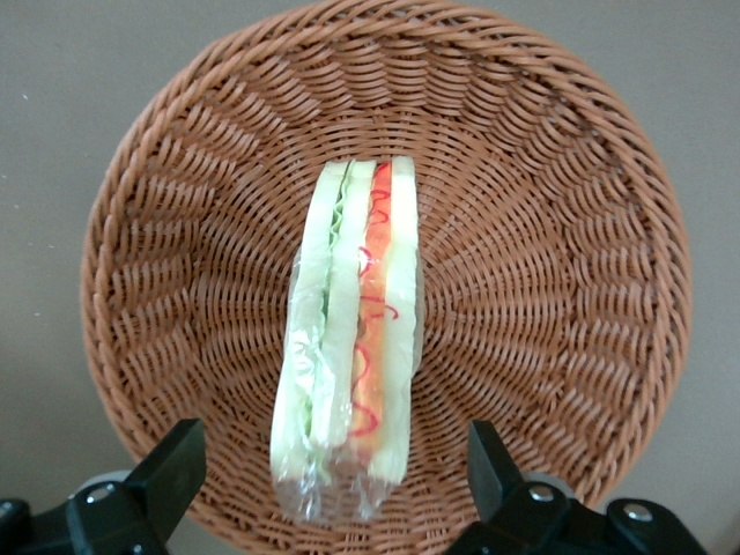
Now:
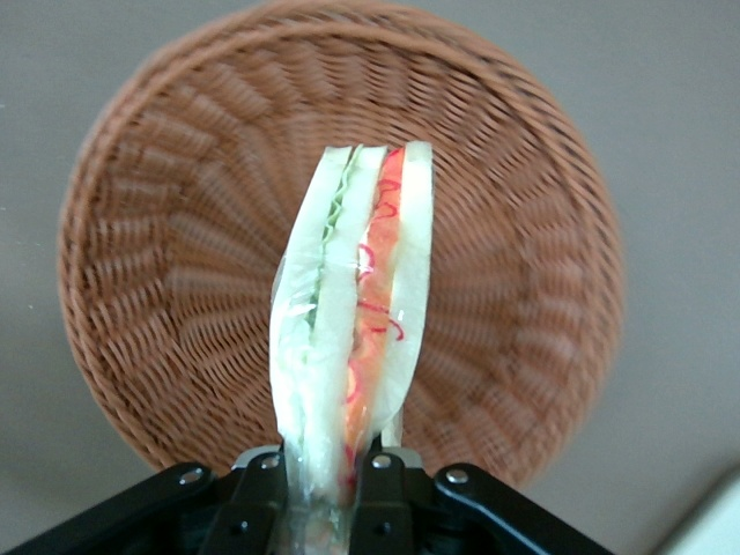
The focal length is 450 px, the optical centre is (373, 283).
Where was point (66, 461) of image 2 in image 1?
[61, 488]
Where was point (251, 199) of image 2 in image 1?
[290, 206]
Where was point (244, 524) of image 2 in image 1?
on the gripper
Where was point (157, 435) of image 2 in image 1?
hidden
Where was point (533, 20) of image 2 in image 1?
[588, 36]
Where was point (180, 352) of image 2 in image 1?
[202, 368]
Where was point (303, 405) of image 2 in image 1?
moved
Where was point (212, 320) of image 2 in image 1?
[239, 335]
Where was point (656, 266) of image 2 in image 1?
[703, 290]
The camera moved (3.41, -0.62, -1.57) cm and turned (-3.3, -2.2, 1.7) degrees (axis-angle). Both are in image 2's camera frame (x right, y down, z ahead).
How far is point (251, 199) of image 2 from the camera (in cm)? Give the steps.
In image 1: (290, 206)
Lens distortion: small
Corrected for the turn = (290, 206) rotated by (3.3, 2.2, -1.7) degrees = (304, 182)
Disparity in x = 304 - 251 = 53 px
Pixels from centre = 304 - 373 = -69 px
Depth = (focal length * move right - pixels from centre * move ahead) / disparity = (450 * 3.41 - (-69) * (-1.57)) / 53 = (1534.5 - 108.33) / 53 = 1426.17 / 53 = 26.9 cm
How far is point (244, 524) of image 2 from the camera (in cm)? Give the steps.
In image 1: it moves with the camera, so can't triangulate
Estimated depth ≈ 8.8 cm
